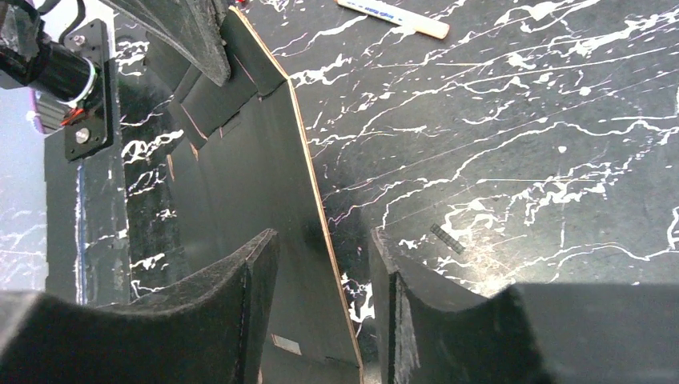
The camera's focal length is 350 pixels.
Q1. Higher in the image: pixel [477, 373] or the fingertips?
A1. the fingertips

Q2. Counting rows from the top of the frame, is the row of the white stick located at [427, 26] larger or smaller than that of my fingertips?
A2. smaller

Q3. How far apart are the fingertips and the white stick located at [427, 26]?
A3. 24.5 cm

